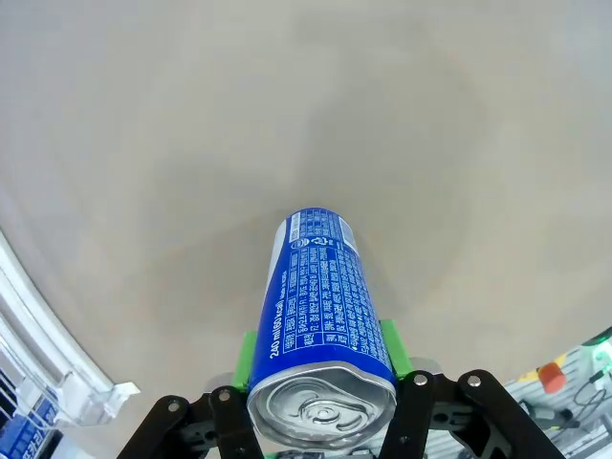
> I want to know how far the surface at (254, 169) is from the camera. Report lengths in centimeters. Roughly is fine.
22
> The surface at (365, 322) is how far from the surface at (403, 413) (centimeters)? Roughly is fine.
4
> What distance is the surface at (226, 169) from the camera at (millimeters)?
224
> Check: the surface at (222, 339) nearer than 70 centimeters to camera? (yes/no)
Yes.
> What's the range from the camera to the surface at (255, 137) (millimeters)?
214
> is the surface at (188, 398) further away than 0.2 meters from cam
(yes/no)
Yes.
